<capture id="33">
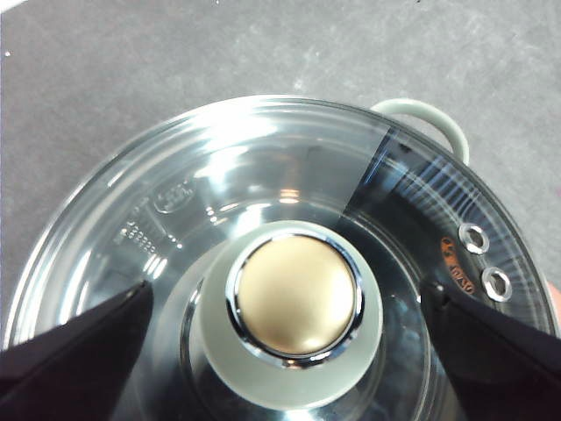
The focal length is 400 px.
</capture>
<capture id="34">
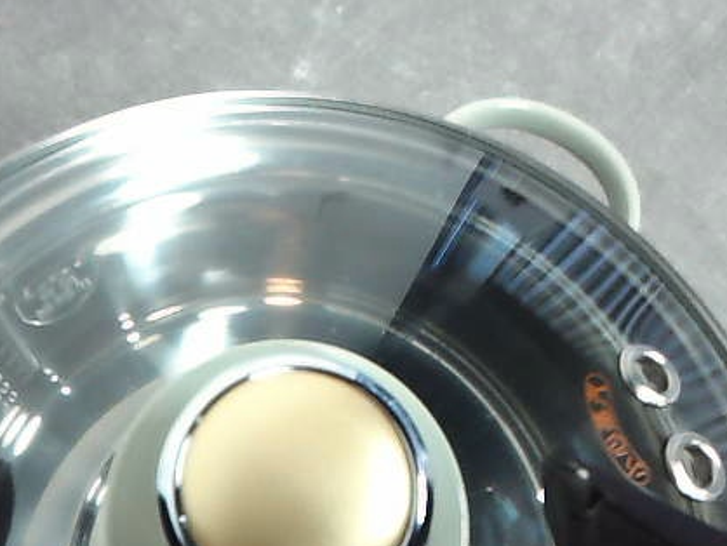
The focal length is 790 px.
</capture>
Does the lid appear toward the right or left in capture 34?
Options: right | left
right
